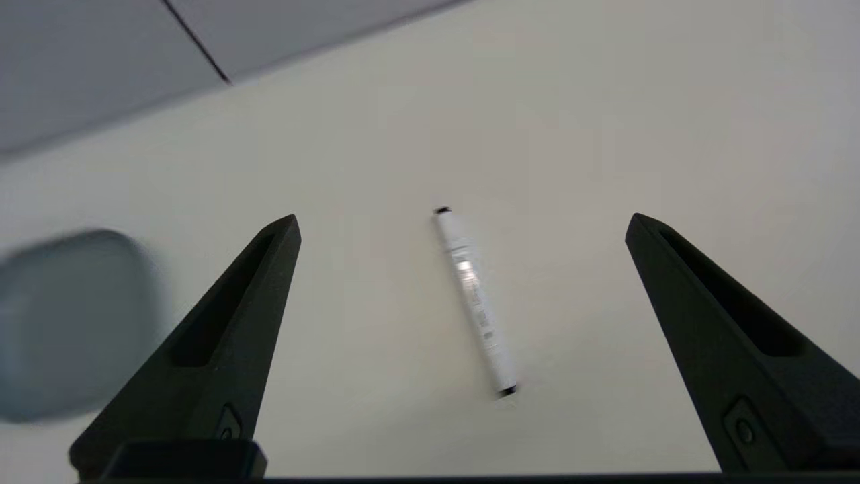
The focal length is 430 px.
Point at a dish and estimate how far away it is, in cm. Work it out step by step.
Position in the image: (68, 323)
Edges: (83, 230), (83, 414)
Size in the image = 414 - 230 = 184 px
Physical size: about 14.3 cm
Depth = focal length * physical size / size in the image = 430 * 14.3 / 184 = 33.4 cm
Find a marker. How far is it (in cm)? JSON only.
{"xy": [474, 300], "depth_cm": 35.1}
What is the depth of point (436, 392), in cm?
33.4
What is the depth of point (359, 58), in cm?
41.2
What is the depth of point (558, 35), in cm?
41.7
